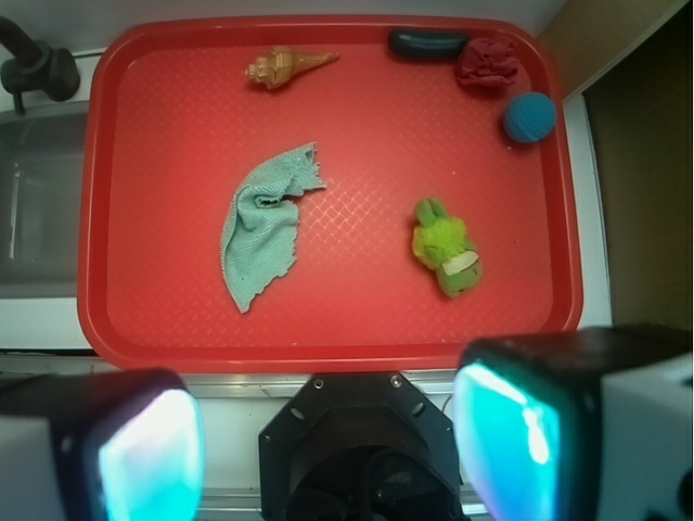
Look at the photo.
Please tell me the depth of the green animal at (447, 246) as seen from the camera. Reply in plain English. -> From where the picture was taken, the green animal at (447, 246) is about 260 mm away.
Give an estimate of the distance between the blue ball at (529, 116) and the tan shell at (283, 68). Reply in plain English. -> The straight-line distance between the blue ball at (529, 116) and the tan shell at (283, 68) is 205 mm.
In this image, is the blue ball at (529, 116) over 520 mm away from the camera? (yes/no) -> no
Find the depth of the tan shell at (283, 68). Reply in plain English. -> From the lens, the tan shell at (283, 68) is about 285 mm away.
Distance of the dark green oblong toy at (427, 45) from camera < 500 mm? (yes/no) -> yes
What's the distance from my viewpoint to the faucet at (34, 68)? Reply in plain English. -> From the viewpoint of this photo, the faucet at (34, 68) is 263 mm away.
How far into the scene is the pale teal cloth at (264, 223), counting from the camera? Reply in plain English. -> In camera coordinates, the pale teal cloth at (264, 223) has a depth of 274 mm.
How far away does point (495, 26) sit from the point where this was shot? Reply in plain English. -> From the lens, point (495, 26) is about 294 mm away.
